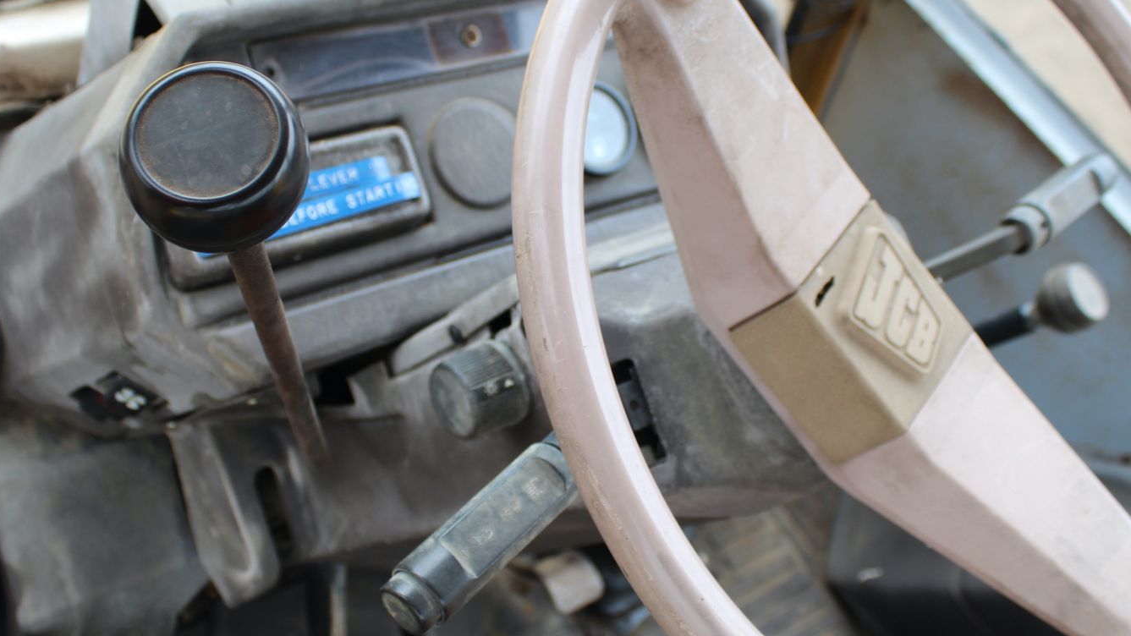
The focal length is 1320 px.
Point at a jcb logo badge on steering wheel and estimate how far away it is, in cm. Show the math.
Location: (896, 307)
Edges: (873, 231), (922, 370)
Size in pixels = sqrt((922 - 873)^2 + (370 - 231)^2) = 147 px
Real size: about 6.3 cm
Distance = focal length * real size / size in pixels = 1320 * 6.3 / 147 = 56.6 cm
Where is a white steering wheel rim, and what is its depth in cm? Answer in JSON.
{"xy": [602, 408], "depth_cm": 43.2}
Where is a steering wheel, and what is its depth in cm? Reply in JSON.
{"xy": [870, 326], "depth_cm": 54.6}
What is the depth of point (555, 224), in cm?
44.6
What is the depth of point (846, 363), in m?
0.54
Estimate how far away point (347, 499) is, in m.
0.76
